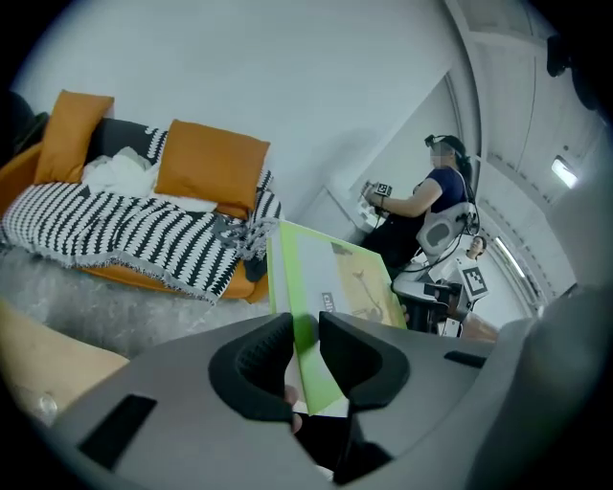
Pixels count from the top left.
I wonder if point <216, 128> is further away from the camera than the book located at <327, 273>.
yes
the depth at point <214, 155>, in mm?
around 586 millimeters
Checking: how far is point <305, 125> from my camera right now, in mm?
around 763 millimeters
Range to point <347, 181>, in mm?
around 1185 millimeters
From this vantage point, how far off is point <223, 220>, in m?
around 0.721 meters
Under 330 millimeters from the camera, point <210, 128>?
no
